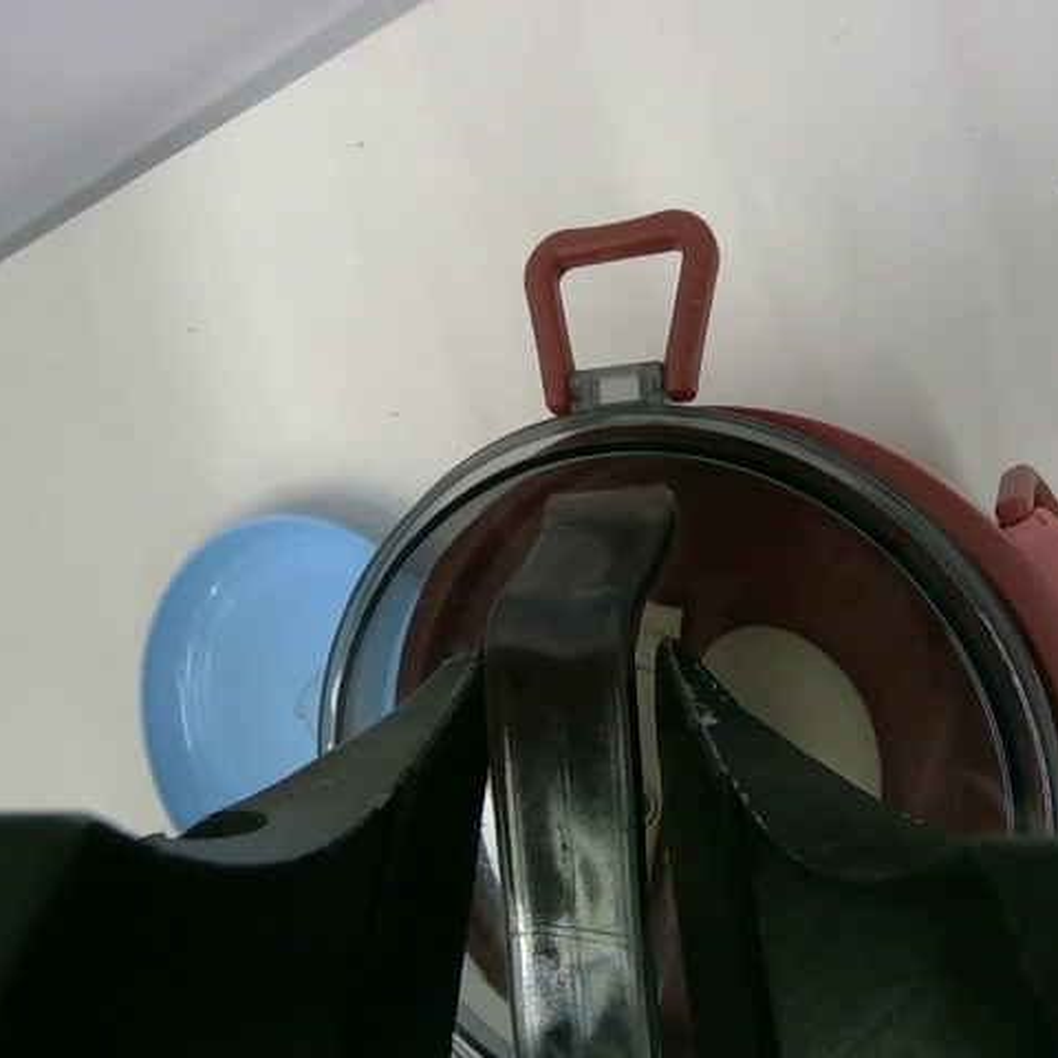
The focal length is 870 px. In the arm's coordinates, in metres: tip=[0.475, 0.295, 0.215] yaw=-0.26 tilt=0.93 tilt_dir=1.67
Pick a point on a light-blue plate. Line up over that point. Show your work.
Light-blue plate: at (247, 616)
Spot straight below the gripper: (792, 583)
Gap right in the picture ≈ -0.262 m
Gap up in the picture ≈ -0.025 m
Picture right, in the arm's axes = (cos(yaw), sin(yaw)) = (cos(-0.26), sin(-0.26)) = (0.966, -0.257)
Picture up, in the arm's axes = (-sin(yaw), cos(yaw)) = (0.257, 0.966)
Move = gap right × picture right + gap up × picture up = -0.262 × (0.966, -0.257) + (-0.025) × (0.257, 0.966) = (-0.260, 0.043) m
New position = tip + move = (0.475, 0.295) + (-0.260, 0.043) = (0.215, 0.338) m
Distance to move = √((-0.260)² + 0.043²) = 0.264 m
Already lined up (within 0.02 m)? 0.264 ≥ 0.02, so no
